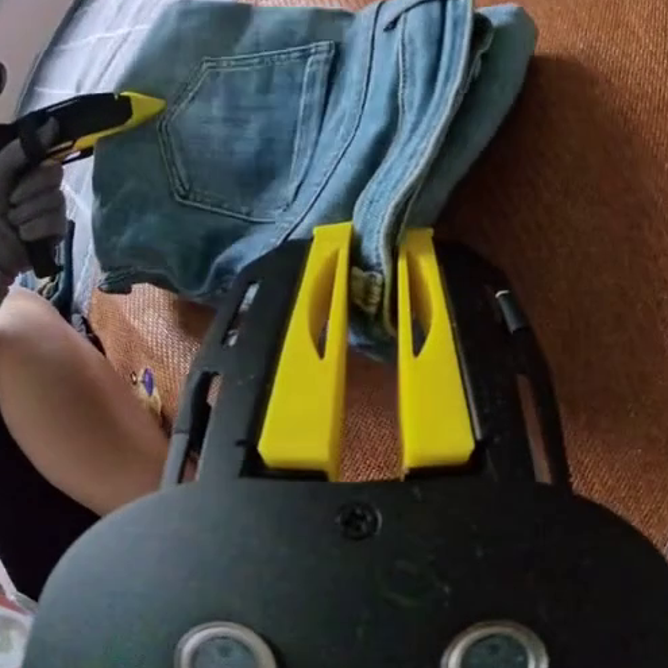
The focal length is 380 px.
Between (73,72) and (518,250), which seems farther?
(73,72)

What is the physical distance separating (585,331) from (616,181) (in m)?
0.102

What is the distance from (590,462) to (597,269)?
4.84 inches

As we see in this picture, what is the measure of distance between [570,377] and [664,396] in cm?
6.4

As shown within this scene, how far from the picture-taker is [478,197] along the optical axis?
0.236m

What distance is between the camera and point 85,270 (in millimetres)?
543

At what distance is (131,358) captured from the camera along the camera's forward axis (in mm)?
453

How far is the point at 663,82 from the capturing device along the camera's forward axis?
0.160 metres

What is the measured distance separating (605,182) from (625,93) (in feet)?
0.246

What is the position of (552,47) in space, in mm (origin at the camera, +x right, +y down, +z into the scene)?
(168, -212, 200)

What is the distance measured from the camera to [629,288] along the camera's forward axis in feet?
0.617

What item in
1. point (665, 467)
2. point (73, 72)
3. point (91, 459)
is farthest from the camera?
point (73, 72)

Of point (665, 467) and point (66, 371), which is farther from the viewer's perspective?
point (66, 371)

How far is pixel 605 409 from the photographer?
0.648 ft

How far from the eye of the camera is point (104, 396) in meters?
0.322

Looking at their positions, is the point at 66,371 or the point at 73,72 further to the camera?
the point at 73,72

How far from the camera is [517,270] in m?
0.224

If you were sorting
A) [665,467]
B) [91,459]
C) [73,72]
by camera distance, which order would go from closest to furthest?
1. [665,467]
2. [91,459]
3. [73,72]

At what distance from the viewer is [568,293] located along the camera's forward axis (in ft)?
0.682

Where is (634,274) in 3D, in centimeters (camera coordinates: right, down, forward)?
(18.5, -2.6, 18.6)

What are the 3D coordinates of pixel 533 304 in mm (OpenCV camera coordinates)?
(126, -14, 219)

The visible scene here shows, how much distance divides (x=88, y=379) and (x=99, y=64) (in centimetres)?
92.0
